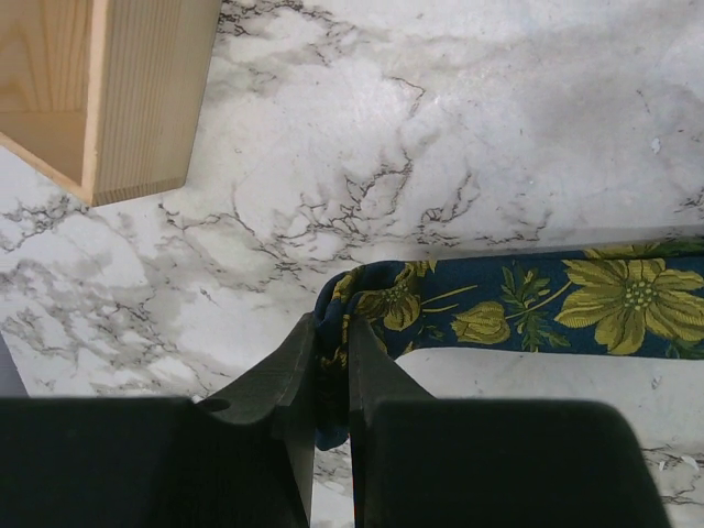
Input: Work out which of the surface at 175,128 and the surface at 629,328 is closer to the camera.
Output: the surface at 629,328
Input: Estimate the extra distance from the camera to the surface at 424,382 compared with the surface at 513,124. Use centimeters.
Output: 5.2 cm
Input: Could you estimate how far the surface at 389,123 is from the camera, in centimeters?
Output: 17.0 cm
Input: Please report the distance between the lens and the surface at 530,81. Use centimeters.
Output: 14.5 cm
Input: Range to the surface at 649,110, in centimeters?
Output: 13.3 cm
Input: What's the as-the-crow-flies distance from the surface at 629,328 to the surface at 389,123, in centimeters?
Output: 11.3 cm
